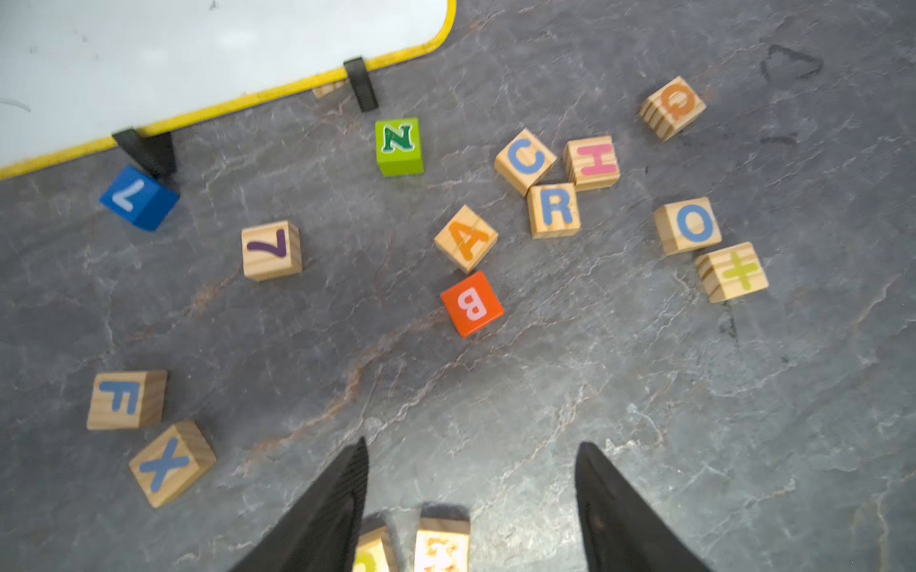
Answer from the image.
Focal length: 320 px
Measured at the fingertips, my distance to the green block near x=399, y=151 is 7.1 inches.
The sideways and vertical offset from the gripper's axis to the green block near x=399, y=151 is 1.6 inches left and 2.5 inches up.
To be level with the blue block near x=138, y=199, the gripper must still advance 5.8 inches.
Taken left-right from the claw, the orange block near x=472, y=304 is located 0.3 inches right.
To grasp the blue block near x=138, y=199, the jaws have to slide left.
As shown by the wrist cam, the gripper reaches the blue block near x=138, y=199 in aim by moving up.
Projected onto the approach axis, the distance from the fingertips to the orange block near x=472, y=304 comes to 4.2 inches.
